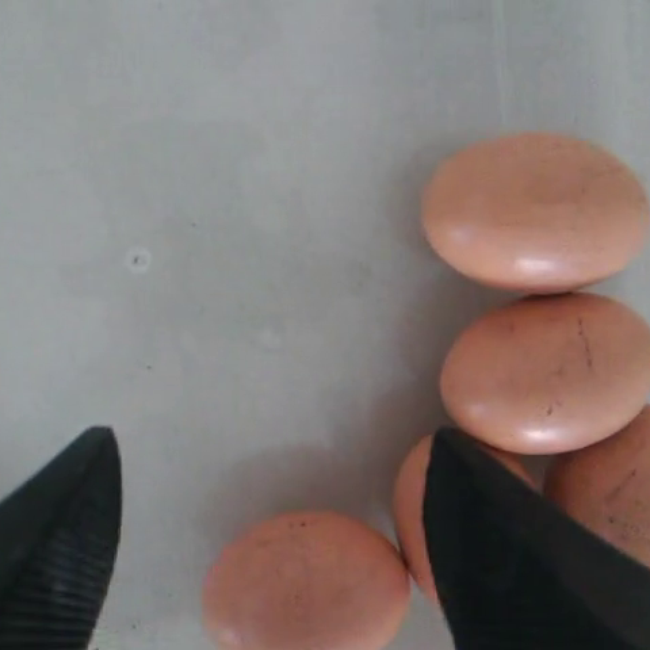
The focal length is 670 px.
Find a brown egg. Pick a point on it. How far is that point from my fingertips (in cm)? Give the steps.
Where the fingertips would meet: at (278, 474), depth ≈ 12.0 cm
Brown egg: at (534, 213), depth ≈ 15.9 cm
Ahead = object depth - fingertip depth = 15.9 - 12.0 = 3.9 cm
Right of the fingertips ≈ 6.1 cm
Down from the fingertips ≈ -5.2 cm
Straight-line distance = sqrt(ahead^2 + right^2 + down^2) = sqrt(3.9^2 + 6.1^2 + (-5.2)^2) = 8.9 cm
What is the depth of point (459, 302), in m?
0.207
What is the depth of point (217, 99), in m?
0.192
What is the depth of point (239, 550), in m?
0.185
